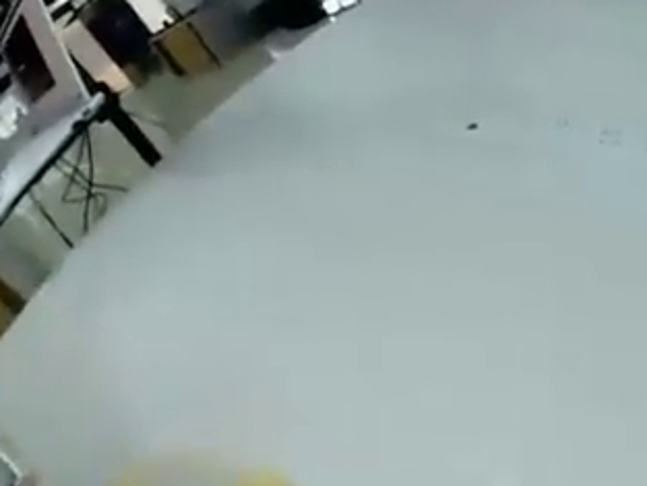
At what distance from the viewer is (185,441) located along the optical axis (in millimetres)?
248

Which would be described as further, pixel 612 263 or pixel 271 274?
pixel 271 274

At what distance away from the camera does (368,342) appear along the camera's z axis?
252 millimetres

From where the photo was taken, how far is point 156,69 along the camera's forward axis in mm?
4796

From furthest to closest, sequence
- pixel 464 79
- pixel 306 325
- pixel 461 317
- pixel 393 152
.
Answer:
1. pixel 464 79
2. pixel 393 152
3. pixel 306 325
4. pixel 461 317

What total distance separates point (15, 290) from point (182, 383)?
203.9 centimetres

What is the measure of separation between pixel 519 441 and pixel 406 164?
249 millimetres

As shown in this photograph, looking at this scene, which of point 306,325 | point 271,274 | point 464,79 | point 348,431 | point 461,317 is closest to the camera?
point 348,431

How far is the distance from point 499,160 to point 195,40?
505.3cm

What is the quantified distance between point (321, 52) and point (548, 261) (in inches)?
24.26

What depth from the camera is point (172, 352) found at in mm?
317

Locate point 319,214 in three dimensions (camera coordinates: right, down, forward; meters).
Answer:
(-0.003, -0.024, 0.368)

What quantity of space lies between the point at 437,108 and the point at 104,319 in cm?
40.0

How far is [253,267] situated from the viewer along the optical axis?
35.2cm

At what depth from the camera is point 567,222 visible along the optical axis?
10.05 inches

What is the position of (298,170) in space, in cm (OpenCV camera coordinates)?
(-2.3, -7.3, 43.9)

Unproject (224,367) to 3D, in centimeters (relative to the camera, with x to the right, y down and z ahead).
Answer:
(-6.7, 8.4, 28.3)

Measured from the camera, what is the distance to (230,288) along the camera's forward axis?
13.55 inches

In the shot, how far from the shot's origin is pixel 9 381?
1.365 ft

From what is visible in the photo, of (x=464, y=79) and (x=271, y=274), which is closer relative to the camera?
(x=271, y=274)

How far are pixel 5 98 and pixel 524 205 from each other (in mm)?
5576

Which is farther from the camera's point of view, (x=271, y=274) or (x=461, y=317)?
(x=271, y=274)

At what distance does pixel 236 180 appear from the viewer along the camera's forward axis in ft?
1.59
